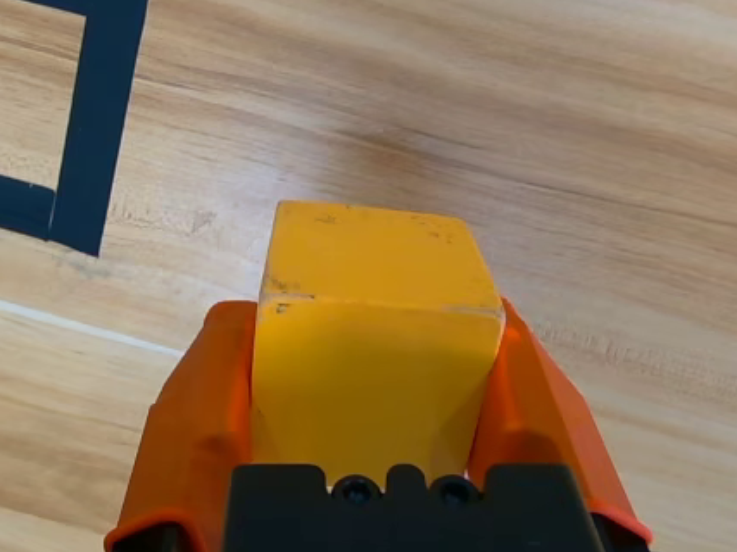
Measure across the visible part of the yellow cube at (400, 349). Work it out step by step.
Actual size ≈ 4.3 cm
Endpoints: (255, 333), (492, 360)
Apparent size = √((492 − 255)² + (360 − 333)²) = 239 px
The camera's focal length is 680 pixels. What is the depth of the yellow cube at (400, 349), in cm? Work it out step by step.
Distance = focal length × actual size ÷ apparent size = 680 × 4.3 ÷ 239 = 12.2 cm
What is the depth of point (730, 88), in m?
0.221
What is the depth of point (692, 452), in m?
0.256
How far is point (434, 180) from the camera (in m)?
0.236
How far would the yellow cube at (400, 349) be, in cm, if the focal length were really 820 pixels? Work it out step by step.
Distance = focal length × actual size ÷ apparent size = 820 × 4.3 ÷ 239 = 14.8 cm
